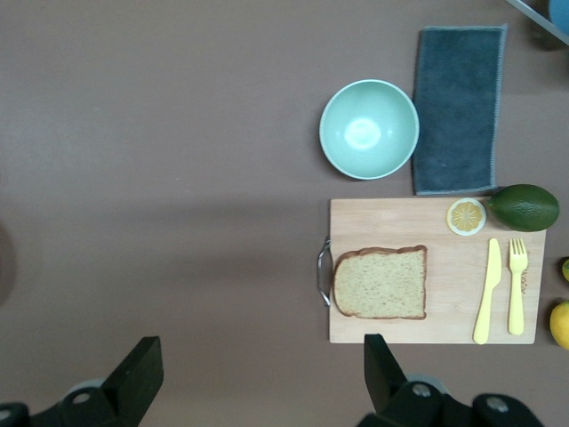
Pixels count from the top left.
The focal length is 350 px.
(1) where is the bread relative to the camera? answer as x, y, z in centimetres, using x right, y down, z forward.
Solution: 14.1, 10.1, 52.8
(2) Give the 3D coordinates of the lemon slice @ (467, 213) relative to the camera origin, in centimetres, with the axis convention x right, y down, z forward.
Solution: 27.4, -0.3, 51.9
